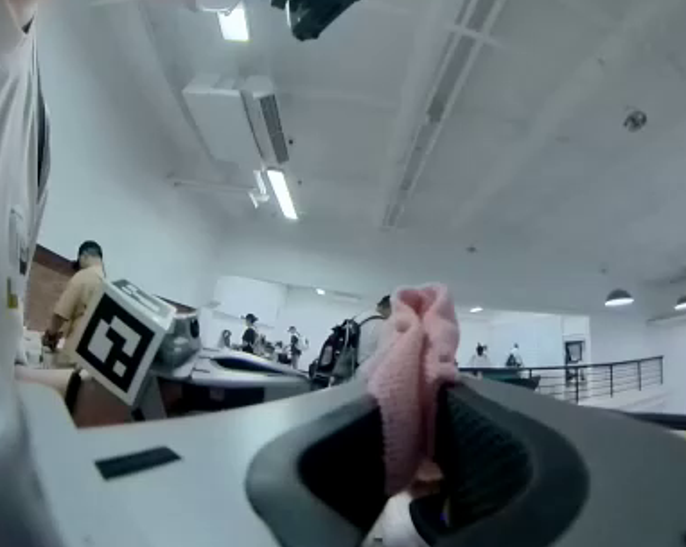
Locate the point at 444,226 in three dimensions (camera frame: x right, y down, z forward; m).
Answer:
(1.767, -0.816, 4.502)

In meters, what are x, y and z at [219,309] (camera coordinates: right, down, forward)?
(-2.238, 0.664, 5.057)

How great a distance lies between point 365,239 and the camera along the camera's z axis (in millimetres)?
4725

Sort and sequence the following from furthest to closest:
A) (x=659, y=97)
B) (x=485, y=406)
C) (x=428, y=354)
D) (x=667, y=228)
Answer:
(x=667, y=228) → (x=659, y=97) → (x=428, y=354) → (x=485, y=406)

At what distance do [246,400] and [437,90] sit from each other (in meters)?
2.558

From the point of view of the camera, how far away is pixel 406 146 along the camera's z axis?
2678mm

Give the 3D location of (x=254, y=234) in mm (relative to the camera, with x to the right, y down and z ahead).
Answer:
(-1621, -682, 5021)

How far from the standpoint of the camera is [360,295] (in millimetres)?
4599

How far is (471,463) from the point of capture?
74 millimetres

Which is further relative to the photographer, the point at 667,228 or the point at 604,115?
the point at 667,228

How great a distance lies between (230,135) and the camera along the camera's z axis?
89.18 inches

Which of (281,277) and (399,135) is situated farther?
(281,277)

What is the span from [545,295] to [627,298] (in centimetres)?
150.6

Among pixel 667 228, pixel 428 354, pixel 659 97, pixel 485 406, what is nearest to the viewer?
pixel 485 406

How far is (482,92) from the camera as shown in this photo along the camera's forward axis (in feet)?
6.542

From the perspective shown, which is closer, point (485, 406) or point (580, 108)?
point (485, 406)

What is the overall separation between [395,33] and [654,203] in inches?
168.49

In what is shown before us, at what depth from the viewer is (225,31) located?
1396 millimetres

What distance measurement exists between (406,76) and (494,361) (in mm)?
5385

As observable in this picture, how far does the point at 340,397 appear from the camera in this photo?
86mm

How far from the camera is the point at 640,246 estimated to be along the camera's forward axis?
304.8 centimetres

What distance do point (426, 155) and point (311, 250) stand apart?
268.7 centimetres

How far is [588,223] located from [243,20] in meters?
4.980
